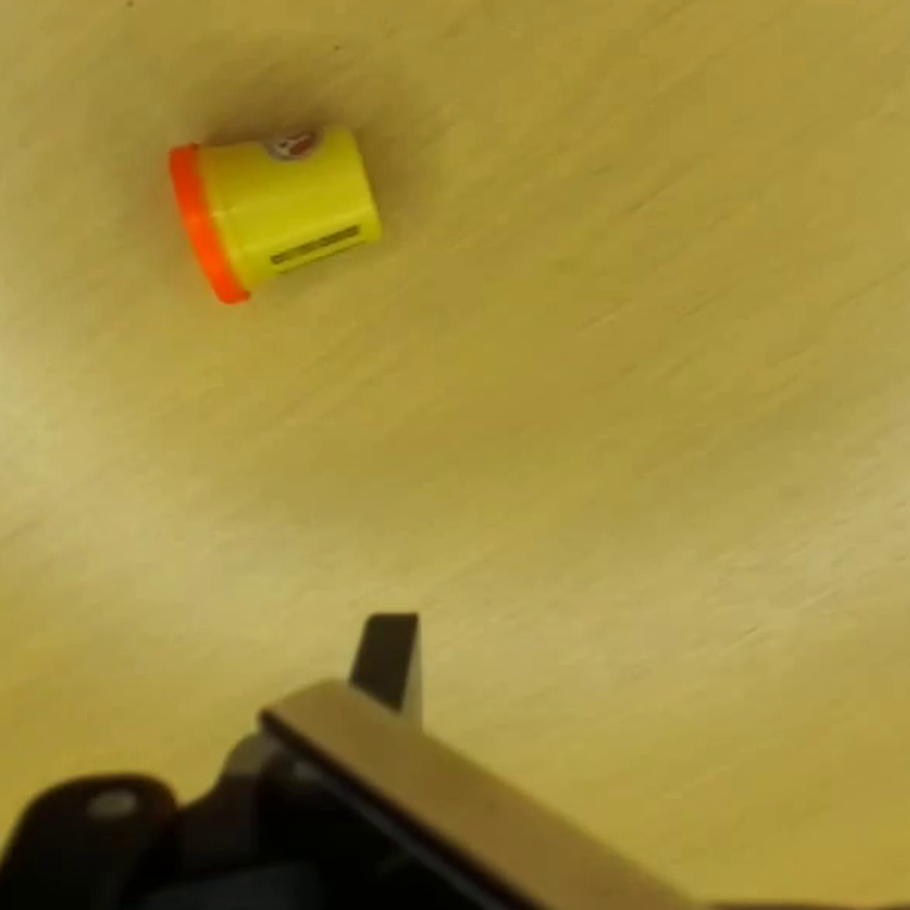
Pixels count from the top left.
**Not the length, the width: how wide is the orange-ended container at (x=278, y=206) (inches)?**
1.5 inches

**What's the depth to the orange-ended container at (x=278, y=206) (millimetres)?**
I'd say 343 millimetres.

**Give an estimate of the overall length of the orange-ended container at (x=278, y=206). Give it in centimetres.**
Probably 5.6 centimetres.

